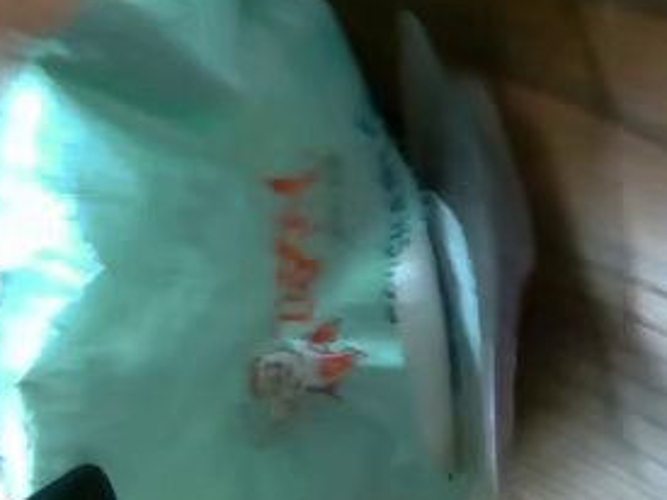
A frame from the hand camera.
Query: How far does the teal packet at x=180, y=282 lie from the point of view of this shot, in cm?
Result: 10.2 centimetres.
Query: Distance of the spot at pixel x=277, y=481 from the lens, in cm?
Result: 10.8 centimetres.
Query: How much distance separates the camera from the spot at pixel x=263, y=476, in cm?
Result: 10.8 centimetres.
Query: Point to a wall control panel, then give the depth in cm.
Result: I can't answer that: there isn't a wall control panel in the photo.
